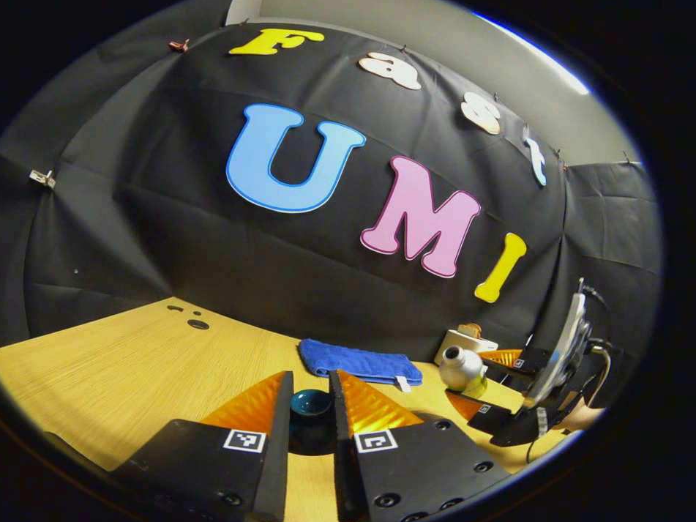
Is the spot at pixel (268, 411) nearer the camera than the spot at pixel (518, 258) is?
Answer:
Yes.
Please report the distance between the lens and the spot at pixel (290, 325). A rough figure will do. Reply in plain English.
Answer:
Measured from the camera, the spot at pixel (290, 325) is 0.65 metres away.
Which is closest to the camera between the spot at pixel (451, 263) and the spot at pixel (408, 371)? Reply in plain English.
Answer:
Of the spot at pixel (451, 263) and the spot at pixel (408, 371), the shallower in depth is the spot at pixel (408, 371).
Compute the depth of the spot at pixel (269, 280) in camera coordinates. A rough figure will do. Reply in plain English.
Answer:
The spot at pixel (269, 280) has a depth from the camera of 0.62 metres.
